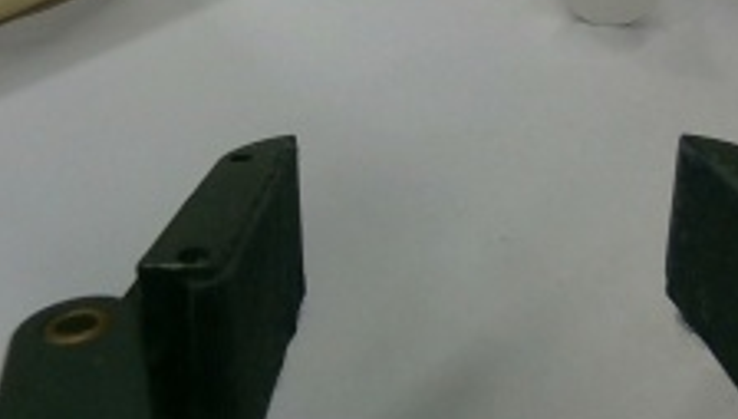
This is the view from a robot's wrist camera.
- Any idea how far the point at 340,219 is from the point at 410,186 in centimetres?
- A straight line from the point at 340,219 to the point at 410,186 would be 1.9 centimeters long.
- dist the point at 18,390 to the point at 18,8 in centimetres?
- The direct distance between the point at 18,390 and the point at 18,8 works out to 18.9 centimeters.
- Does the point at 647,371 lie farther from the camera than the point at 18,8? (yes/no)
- No
